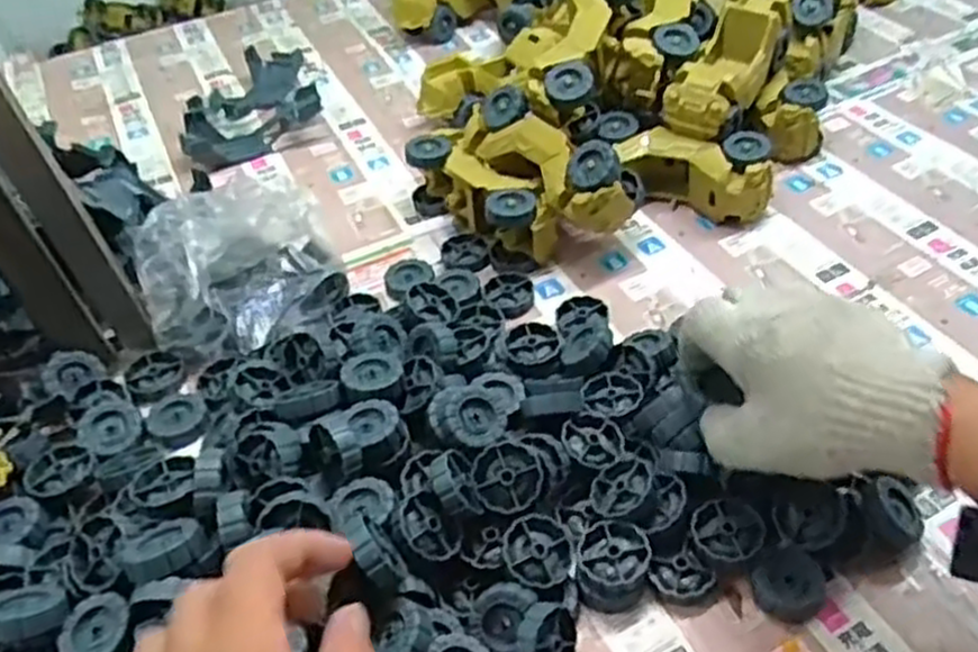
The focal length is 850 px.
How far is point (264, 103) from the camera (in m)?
0.838
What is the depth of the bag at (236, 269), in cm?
62.5
